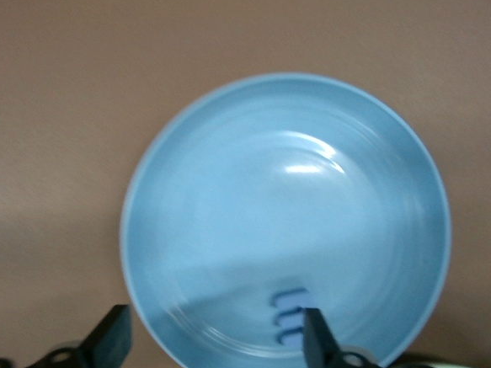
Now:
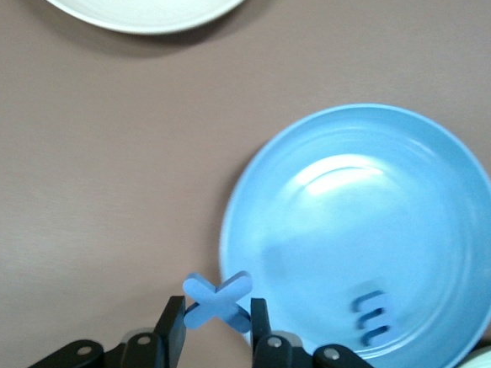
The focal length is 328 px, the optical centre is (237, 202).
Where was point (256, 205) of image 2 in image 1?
[174, 175]
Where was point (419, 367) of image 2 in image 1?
out of view
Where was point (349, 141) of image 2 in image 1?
[293, 118]
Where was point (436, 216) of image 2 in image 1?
[381, 216]
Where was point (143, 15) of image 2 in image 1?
out of view
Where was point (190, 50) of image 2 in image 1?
out of view
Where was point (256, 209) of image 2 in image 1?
[174, 180]
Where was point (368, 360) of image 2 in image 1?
[278, 359]
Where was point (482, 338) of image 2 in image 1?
[411, 353]
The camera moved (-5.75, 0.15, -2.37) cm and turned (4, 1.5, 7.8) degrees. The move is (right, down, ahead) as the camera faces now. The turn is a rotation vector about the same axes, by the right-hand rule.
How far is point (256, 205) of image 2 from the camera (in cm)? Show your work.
In image 1: (174, 175)
Lens distortion: small
With the camera's turn undone = (174, 175) rotated by (-4, -1.5, -7.8) degrees = (164, 207)
Shift in x = 164 - 256 = -92 px
Pixels from centre = 164 - 237 = -73 px
Depth = (focal length * move right - pixels from centre * move ahead) / shift = (328 * (-5.75) - (-73) * (-2.37)) / (-92) = (-1886 - 173.01) / (-92) = -2059.01 / (-92) = 22.4 cm
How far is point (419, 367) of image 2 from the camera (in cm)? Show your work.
In image 1: out of view, so can't triangulate
Estimated depth ≈ 22.7 cm
